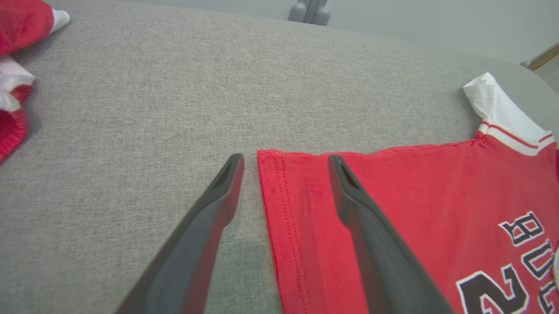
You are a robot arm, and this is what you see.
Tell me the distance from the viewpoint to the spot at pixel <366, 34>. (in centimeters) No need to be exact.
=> Somewhere near 30 centimeters.
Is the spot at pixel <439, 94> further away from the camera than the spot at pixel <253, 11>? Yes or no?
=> No.
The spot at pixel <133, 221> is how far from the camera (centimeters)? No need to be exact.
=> Its depth is about 13 centimeters.
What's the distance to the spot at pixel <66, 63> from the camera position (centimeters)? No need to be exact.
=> The depth is 17 centimeters.
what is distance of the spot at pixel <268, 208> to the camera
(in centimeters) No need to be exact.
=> 15 centimeters from the camera.
